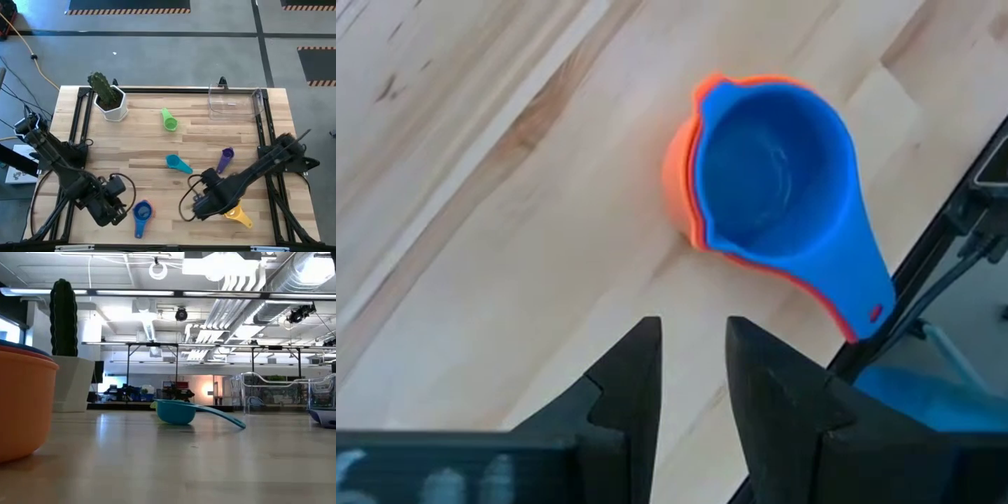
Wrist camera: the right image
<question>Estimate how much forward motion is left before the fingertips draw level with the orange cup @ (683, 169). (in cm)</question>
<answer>Roughly 9.7 cm.</answer>
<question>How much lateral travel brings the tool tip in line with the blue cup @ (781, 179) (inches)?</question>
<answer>Looks like 2.1 in right.</answer>
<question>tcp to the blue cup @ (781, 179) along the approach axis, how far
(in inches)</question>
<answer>5.7 in along the approach axis.</answer>
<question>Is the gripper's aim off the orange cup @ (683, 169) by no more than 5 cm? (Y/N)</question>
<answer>Y</answer>
